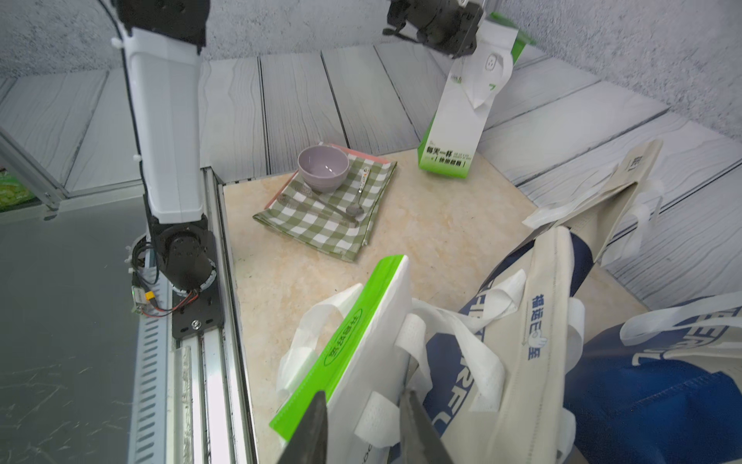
**Question:** Measure the gap from the fingertips to the bag at (653, 398).
**Answer:** About 350 millimeters.

